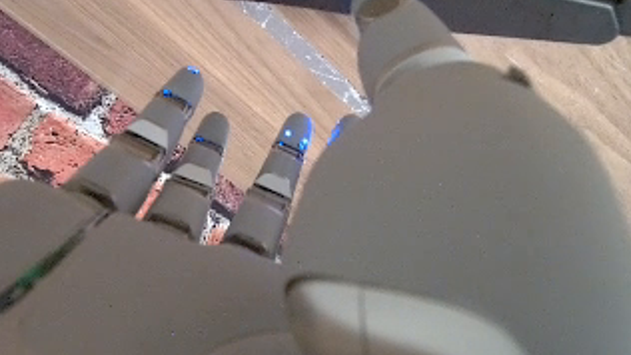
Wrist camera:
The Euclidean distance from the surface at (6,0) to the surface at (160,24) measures 181 millimetres.
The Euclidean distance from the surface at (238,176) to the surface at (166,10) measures 226 millimetres.
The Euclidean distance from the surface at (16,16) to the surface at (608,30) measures 446 millimetres.
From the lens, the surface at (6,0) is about 359 millimetres away.
